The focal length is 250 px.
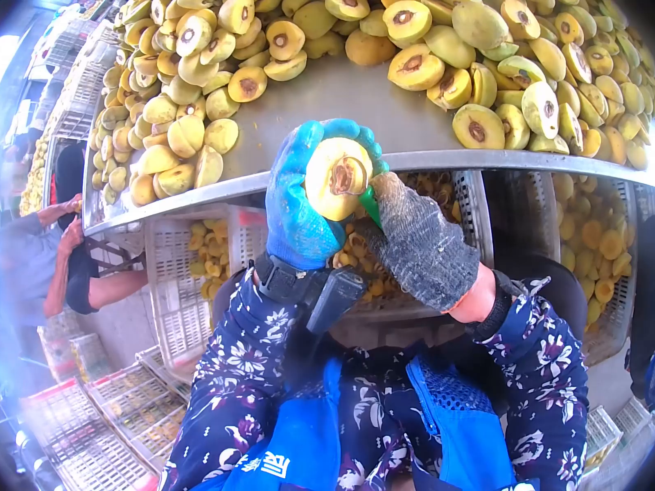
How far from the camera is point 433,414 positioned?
0.139 meters

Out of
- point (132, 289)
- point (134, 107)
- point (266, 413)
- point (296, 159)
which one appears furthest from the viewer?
point (132, 289)

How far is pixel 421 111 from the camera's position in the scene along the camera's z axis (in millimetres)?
299

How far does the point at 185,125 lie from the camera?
1.035 feet

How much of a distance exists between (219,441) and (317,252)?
7.53 inches

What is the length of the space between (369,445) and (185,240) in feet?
2.732

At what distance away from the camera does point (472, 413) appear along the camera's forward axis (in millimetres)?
142

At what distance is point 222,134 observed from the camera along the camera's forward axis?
13.28 inches

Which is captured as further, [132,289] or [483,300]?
[132,289]

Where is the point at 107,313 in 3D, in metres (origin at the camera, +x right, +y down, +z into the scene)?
(-1.804, 0.547, 1.406)

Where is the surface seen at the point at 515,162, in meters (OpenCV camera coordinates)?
(0.206, -0.092, 0.208)

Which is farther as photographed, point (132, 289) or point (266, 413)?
point (132, 289)

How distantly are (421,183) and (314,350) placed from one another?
47.2cm

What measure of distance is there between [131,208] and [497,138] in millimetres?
716

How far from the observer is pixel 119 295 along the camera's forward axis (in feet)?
1.956

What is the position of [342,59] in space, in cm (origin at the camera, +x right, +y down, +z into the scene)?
(2.5, -28.6, 30.8)

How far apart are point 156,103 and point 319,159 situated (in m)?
0.371

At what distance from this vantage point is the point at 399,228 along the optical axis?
0.623 ft

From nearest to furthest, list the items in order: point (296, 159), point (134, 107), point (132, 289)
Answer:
point (296, 159) → point (134, 107) → point (132, 289)

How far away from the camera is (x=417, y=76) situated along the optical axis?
0.235 metres

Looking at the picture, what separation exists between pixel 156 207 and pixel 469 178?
639 mm

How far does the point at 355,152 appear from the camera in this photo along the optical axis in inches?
7.91
